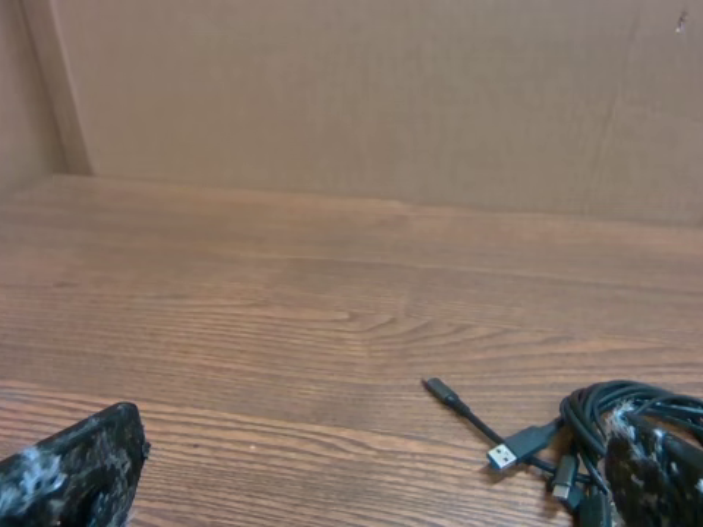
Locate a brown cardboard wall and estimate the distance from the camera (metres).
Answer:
(423, 101), 0.558 metres

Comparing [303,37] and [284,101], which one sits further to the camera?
[284,101]

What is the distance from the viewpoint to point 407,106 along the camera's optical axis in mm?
564

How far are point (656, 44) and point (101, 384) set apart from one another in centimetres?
61.1

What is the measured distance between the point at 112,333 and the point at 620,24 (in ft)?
1.88

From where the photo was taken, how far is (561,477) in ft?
0.82

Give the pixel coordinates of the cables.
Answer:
(621, 391)

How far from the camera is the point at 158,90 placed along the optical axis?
2.009 ft

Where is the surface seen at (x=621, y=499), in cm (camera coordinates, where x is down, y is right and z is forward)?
(4.5, 5.1, 8.6)

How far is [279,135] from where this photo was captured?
2.001 feet

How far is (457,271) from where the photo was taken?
470 mm

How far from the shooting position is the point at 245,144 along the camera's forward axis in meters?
0.62

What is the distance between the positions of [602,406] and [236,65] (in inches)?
20.80

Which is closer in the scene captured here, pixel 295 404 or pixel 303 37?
pixel 295 404

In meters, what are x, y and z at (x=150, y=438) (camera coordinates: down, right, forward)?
(0.108, -0.124, 0.300)

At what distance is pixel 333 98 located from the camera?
0.57 metres

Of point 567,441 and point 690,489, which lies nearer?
point 690,489

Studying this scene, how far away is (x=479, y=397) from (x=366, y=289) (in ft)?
0.51

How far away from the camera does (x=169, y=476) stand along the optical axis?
10.89 inches
